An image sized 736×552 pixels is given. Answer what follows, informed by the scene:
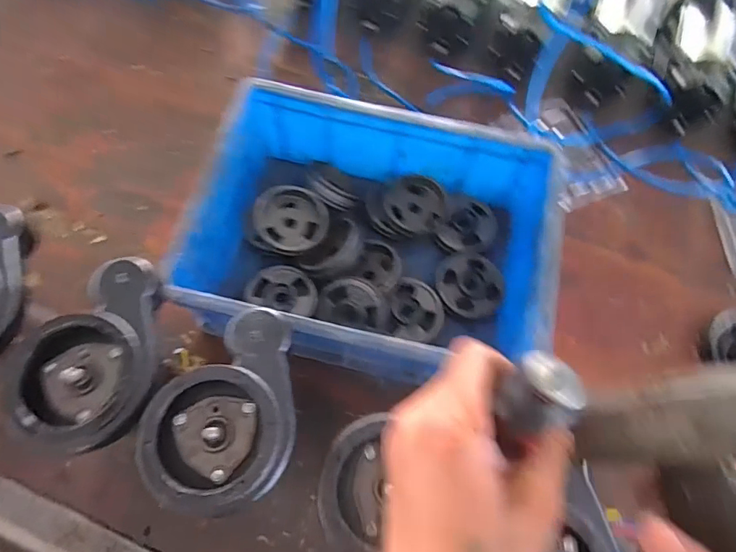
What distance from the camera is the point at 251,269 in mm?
645

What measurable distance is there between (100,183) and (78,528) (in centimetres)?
43.7

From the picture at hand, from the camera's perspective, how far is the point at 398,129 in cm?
59.0

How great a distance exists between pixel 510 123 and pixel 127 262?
1.945 ft

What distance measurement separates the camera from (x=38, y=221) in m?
0.653

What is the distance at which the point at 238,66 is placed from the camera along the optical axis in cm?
84.0

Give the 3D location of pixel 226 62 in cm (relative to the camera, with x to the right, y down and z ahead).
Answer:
(-26.2, -39.5, 84.7)

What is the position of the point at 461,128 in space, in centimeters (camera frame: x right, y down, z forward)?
(11.5, -18.0, 56.0)

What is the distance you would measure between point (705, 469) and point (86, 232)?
0.721 m

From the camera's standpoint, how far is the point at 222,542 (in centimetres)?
50.7

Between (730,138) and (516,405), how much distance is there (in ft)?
2.746

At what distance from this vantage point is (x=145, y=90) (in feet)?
2.449

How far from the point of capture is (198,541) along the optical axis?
503 millimetres

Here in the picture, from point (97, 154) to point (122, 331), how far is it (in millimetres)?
353

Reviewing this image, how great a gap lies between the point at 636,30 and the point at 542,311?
560mm

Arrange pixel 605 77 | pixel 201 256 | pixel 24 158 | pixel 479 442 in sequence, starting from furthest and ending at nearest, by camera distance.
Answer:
pixel 605 77
pixel 24 158
pixel 201 256
pixel 479 442

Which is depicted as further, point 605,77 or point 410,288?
point 605,77

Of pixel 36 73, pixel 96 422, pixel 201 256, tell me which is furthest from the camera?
pixel 36 73

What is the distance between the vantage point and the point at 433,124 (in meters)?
0.569

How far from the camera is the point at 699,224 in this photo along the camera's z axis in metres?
0.695

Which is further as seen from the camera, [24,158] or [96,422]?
[24,158]

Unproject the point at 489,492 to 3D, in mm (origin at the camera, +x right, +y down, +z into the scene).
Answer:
(52, 92, 195)

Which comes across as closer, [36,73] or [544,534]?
[544,534]
